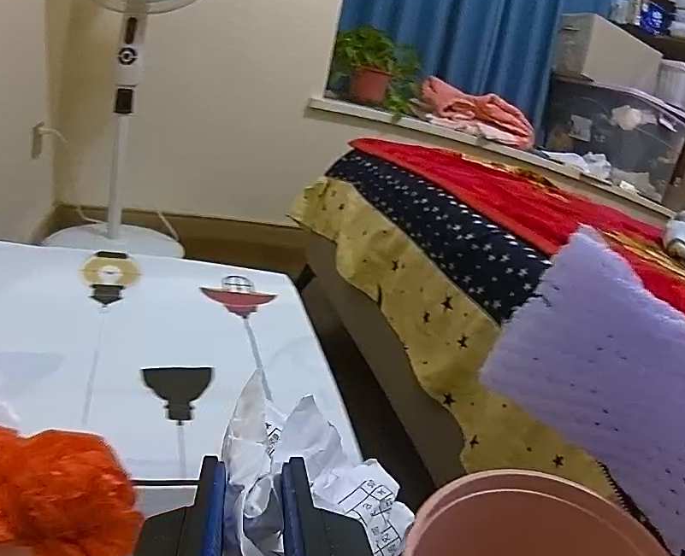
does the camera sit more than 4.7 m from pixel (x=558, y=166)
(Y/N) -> N
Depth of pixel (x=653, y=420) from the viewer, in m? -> Its depth is about 0.189 m.
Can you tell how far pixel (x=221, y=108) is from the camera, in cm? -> Approximately 148.0 cm.
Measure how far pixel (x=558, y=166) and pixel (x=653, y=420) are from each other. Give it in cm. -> About 192.6 cm apart.
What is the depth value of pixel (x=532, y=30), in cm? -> Looks like 227.1 cm.
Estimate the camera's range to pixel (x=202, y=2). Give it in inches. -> The camera is 52.2 in from pixel (x=202, y=2).
